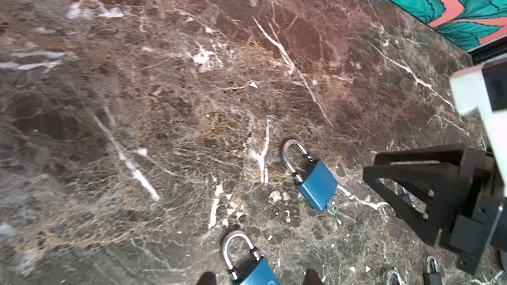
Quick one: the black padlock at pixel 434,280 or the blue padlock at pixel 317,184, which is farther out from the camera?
the black padlock

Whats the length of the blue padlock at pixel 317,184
11cm

